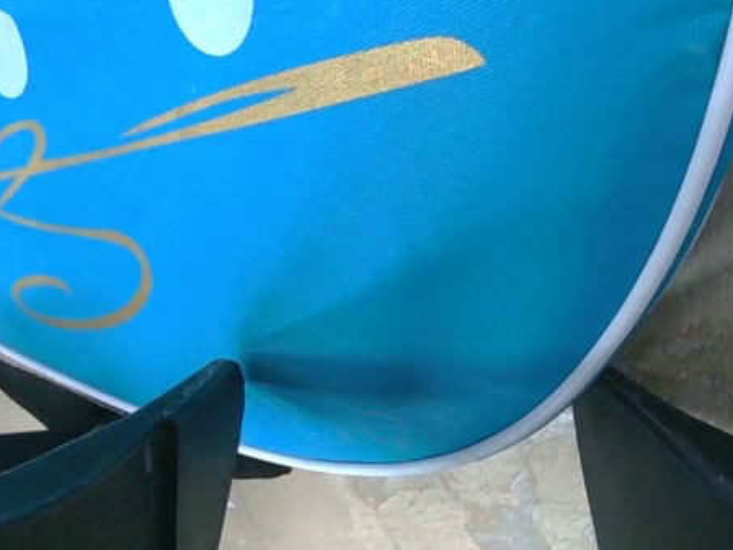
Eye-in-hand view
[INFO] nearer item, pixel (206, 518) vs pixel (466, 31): Pixel (466, 31).
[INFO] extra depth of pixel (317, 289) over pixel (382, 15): 3.1 cm.
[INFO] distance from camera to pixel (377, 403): 14.3 cm.
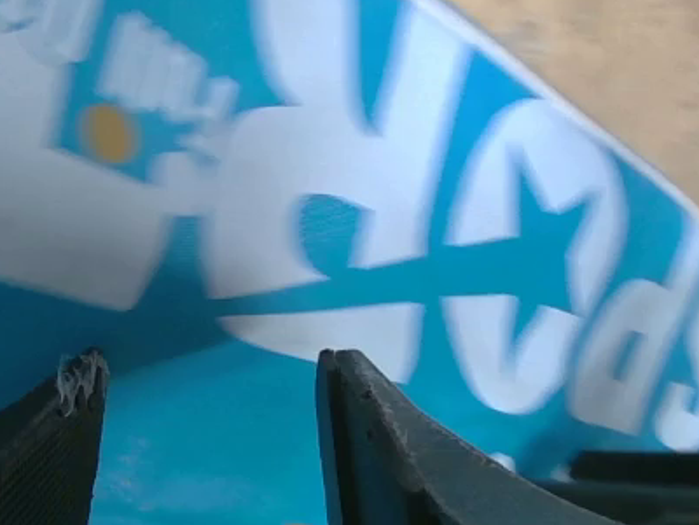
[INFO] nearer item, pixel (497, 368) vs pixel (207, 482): Pixel (207, 482).
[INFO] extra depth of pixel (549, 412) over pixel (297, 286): 10.1 cm.
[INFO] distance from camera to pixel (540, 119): 25.1 cm.
